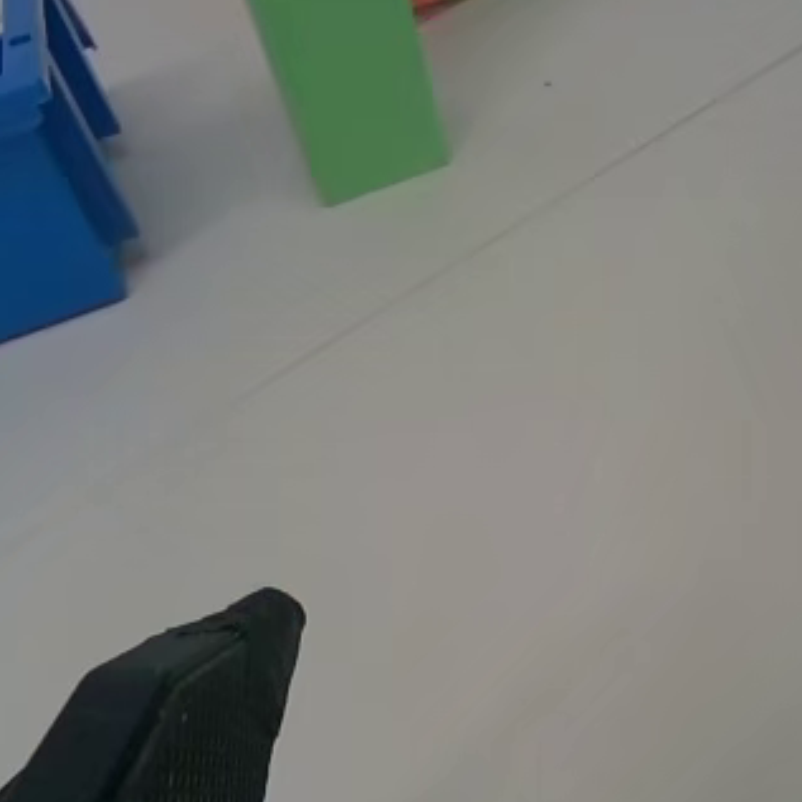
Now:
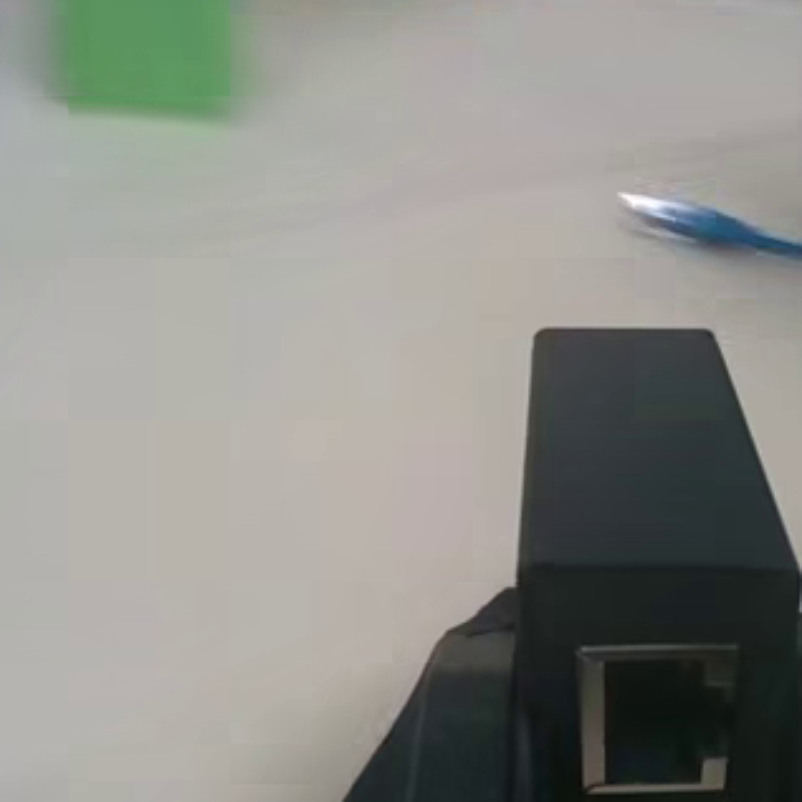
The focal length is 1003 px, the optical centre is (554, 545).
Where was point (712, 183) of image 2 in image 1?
out of view
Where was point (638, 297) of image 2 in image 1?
out of view
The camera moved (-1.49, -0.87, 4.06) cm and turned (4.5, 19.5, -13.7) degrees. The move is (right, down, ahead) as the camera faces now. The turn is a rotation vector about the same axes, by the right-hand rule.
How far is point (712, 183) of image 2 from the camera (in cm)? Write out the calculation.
In image 1: out of view, so can't triangulate
Depth by eye ≈ 36.8 cm
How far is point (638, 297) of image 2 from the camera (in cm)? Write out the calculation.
In image 1: out of view, so can't triangulate
Depth by eye ≈ 30.0 cm
